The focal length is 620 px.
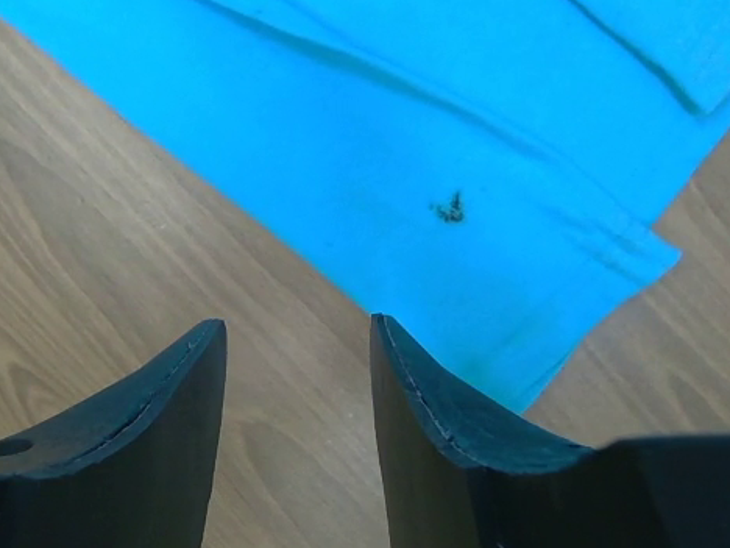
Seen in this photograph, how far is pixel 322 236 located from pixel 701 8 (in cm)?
15.4

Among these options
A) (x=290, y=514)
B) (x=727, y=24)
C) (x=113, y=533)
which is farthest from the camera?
(x=290, y=514)

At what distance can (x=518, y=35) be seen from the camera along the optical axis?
0.728ft

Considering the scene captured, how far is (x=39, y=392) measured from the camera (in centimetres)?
26.3

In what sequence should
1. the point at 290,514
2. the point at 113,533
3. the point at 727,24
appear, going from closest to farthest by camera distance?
the point at 113,533 < the point at 727,24 < the point at 290,514

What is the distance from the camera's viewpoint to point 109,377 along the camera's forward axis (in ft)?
0.850

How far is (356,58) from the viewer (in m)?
0.227

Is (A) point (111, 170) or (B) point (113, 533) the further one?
(A) point (111, 170)

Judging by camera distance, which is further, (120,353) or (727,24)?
(120,353)

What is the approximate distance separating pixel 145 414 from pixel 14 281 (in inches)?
8.26

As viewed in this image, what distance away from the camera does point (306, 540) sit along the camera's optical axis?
0.862 feet

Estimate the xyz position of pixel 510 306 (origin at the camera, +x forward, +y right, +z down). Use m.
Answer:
(0.236, 0.054, 0.012)

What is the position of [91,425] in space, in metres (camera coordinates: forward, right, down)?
(0.081, -0.037, 0.021)

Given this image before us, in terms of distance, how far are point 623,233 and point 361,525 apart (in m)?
0.155

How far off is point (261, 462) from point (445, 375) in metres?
0.175

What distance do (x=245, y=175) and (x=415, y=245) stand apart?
0.235 feet

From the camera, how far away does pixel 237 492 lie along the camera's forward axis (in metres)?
0.262

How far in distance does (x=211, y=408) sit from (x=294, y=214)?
0.423ft

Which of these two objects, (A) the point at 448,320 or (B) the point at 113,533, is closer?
(B) the point at 113,533

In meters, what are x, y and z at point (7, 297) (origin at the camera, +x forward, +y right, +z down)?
(0.258, -0.156, 0.010)

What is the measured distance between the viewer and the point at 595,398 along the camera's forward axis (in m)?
0.242

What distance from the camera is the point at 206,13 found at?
228 mm

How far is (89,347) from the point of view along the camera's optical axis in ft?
0.846
